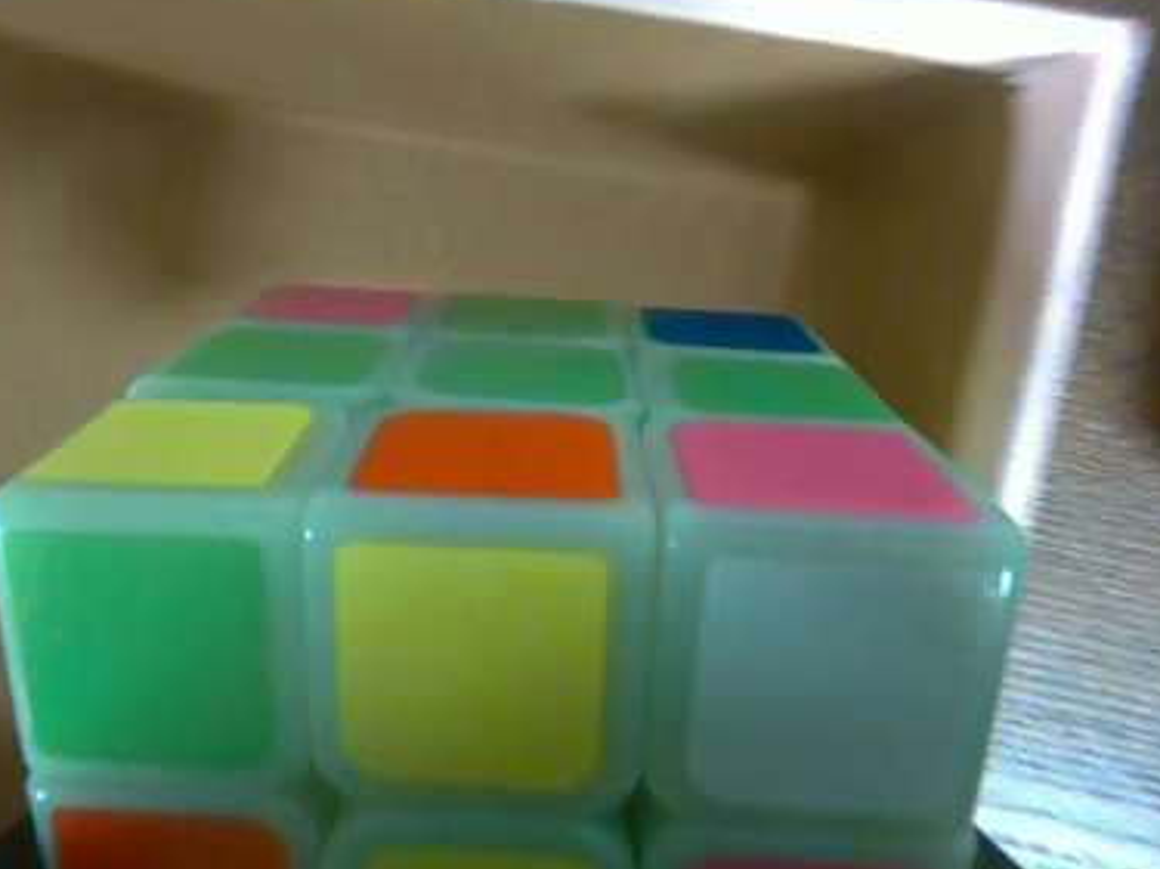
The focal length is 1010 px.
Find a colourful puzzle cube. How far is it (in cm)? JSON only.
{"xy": [839, 586], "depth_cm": 5.2}
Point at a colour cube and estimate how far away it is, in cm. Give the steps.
Pixel: (490, 570)
Edges: (4, 626), (1009, 626)
Span in pixels = 1009 - 4 = 1005 px
Physical span ≈ 5.5 cm
Depth = focal length * physical span / span in pixels = 1010 * 5.5 / 1005 = 5.5 cm
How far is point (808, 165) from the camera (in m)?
0.162
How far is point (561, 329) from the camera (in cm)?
8.9
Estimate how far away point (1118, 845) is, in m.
0.187
